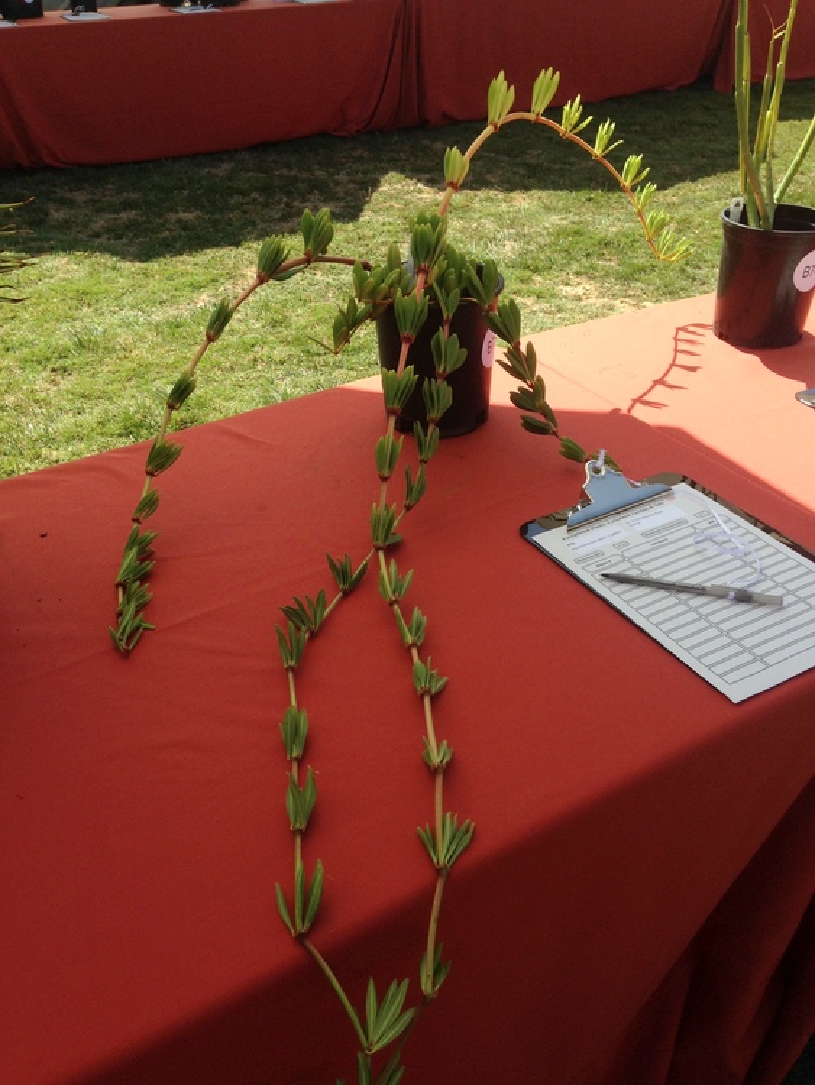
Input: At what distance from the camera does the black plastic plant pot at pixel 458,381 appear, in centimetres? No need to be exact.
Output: 128 cm
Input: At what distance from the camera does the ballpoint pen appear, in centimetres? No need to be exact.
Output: 108 cm
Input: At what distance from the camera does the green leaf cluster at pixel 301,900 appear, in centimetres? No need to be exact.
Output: 85 cm
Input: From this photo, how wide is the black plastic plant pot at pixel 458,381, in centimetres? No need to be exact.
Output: 13 cm
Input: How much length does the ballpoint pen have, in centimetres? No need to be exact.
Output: 15 cm
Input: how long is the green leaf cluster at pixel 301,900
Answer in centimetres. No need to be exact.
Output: 5 cm
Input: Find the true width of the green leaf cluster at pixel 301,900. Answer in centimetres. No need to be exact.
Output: 3 cm
